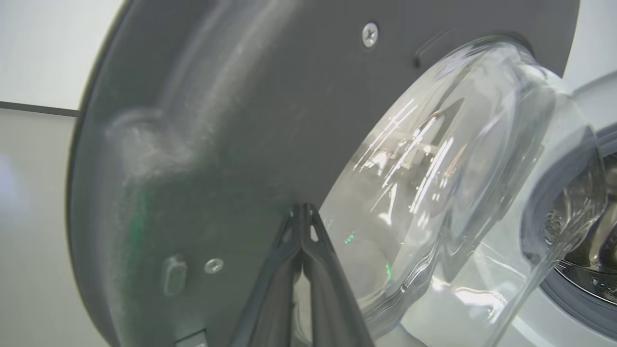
Find the depth of the spot at 528,313. Measure in meters. -> 0.357 m
